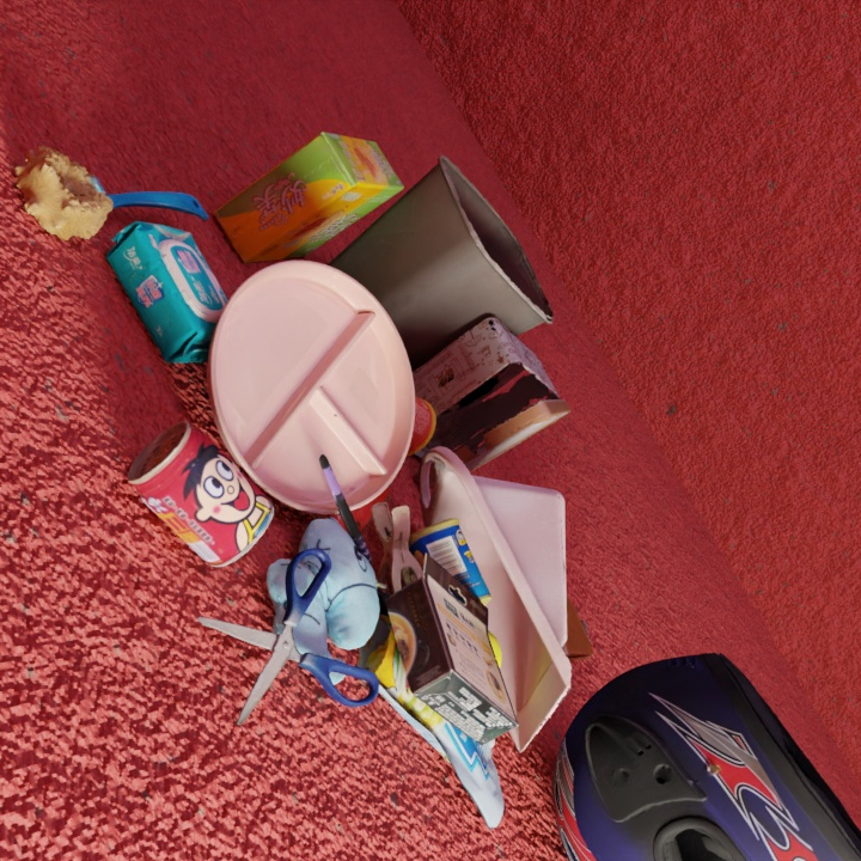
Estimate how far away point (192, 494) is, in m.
0.771
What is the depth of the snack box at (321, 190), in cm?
126.6
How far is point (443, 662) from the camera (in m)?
0.920
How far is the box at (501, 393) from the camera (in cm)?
130.6
